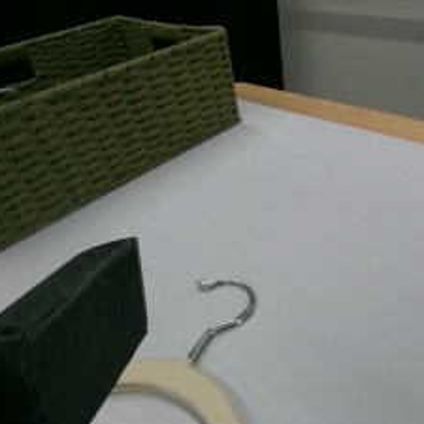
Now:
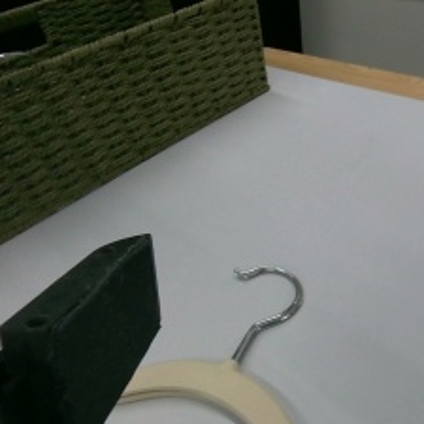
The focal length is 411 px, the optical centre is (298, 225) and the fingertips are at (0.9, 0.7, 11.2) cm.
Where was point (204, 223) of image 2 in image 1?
[172, 241]
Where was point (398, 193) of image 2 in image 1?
[349, 214]
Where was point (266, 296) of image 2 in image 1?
[222, 304]
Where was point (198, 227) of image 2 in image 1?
[166, 244]
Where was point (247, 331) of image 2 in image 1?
[203, 334]
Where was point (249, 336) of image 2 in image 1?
[205, 338]
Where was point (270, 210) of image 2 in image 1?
[232, 229]
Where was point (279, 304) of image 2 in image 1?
[233, 310]
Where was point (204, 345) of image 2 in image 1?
[165, 346]
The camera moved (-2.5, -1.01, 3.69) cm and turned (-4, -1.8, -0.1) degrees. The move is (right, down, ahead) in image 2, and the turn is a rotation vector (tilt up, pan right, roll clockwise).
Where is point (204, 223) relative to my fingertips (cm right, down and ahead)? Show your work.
Same point in image 1: (172, 241)
Lens distortion: small
With the camera's turn undone = (172, 241) rotated by (4, 1.8, 0.1) degrees = (186, 212)
Disparity in x = 186 - 204 = -18 px
Pixels from centre = 186 - 298 = -112 px
Depth = (focal length * move right - pixels from centre * move ahead) / disparity = (411 * (-2.5) - (-112) * 3.69) / (-18) = (-1027.5 - (-413.28)) / (-18) = -614.22 / (-18) = 34.1 cm
Right of the camera = (x - centre x) * depth / focal length = (204 - 298) * 34.1 / 411 = -7.8 cm
Down from the camera = (y - centre y) * depth / focal length = (223 - 225) * 34.1 / 411 = -0.2 cm
From the fingertips = (right, down, depth) - fingertips = (-7.8, -0.2, 34.1) - (0.9, 0.7, 11.2) = (-8.7, -0.9, 22.9) cm
Would the fingertips close on that exact spot? no
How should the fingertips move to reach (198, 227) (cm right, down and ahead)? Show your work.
Same point in image 1: (166, 244)
Lens distortion: small
With the camera's turn undone = (166, 244) rotated by (4, 1.8, 0.1) degrees = (180, 215)
Disparity in x = 180 - 198 = -18 px
Pixels from centre = 180 - 298 = -118 px
Depth = (focal length * move right - pixels from centre * move ahead) / disparity = (411 * (-2.5) - (-118) * 3.69) / (-18) = (-1027.5 - (-435.42)) / (-18) = -592.08 / (-18) = 32.9 cm
Right of the camera = (x - centre x) * depth / focal length = (198 - 298) * 32.9 / 411 = -8.0 cm
Down from the camera = (y - centre y) * depth / focal length = (227 - 225) * 32.9 / 411 = 0.2 cm
From the fingertips = (right, down, depth) - fingertips = (-8.0, 0.2, 32.9) - (0.9, 0.7, 11.2) = (-8.9, -0.5, 21.7) cm
Would the fingertips close on that exact spot? no
